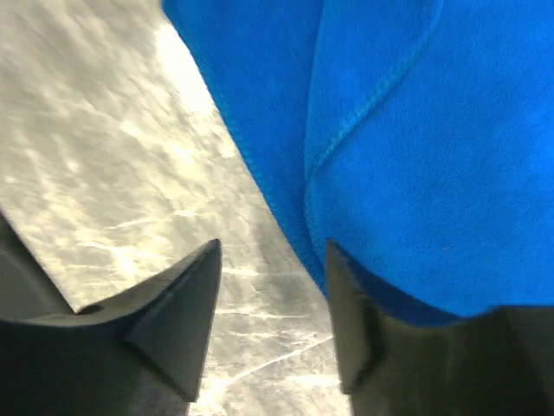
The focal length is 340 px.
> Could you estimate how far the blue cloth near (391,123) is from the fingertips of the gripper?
8.1 centimeters
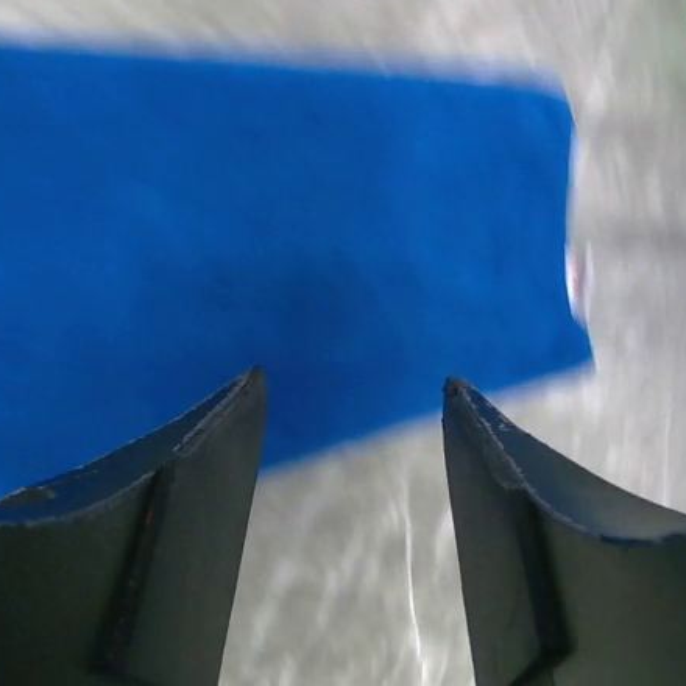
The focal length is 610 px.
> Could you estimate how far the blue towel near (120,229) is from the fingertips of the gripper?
11.1 centimeters
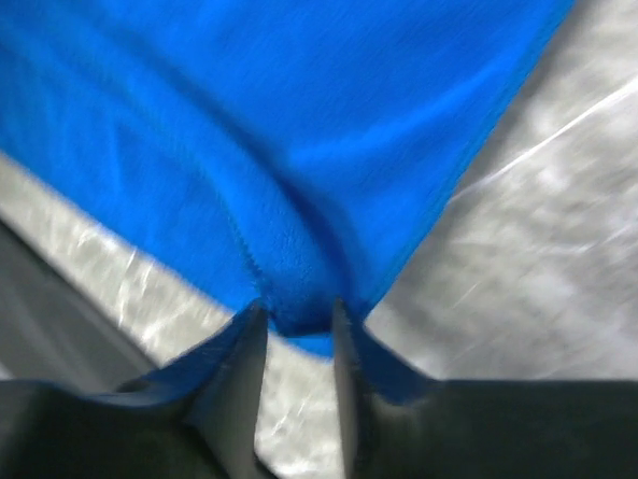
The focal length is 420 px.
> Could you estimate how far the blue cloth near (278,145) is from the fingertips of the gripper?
7.0 centimeters
